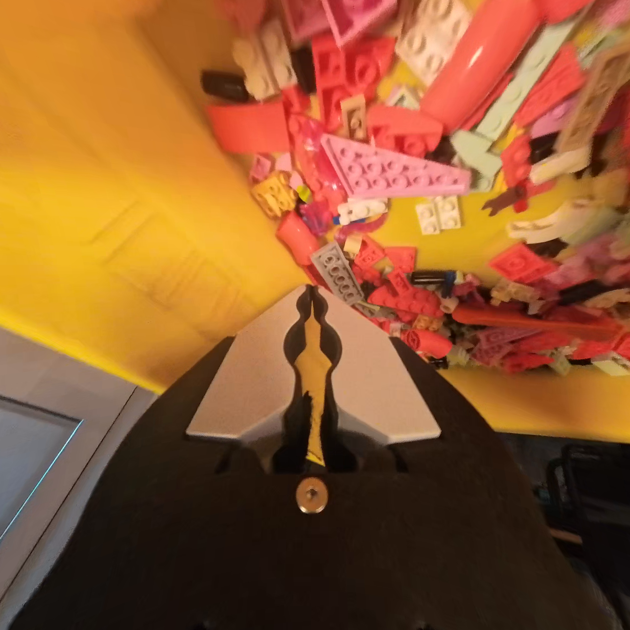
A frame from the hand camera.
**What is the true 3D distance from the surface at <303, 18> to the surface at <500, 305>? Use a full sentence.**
From the surface at <303, 18> to the surface at <500, 305> it is 15.3 cm.

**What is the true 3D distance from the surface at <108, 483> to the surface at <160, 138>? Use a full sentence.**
From the surface at <108, 483> to the surface at <160, 138> it is 10.9 cm.

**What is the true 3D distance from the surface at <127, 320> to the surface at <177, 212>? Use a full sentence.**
From the surface at <127, 320> to the surface at <177, 212> it is 4.4 cm.

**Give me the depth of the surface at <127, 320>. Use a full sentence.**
Measured from the camera, the surface at <127, 320> is 8.4 cm away.

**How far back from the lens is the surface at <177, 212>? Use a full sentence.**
The surface at <177, 212> is at a depth of 10.0 cm.

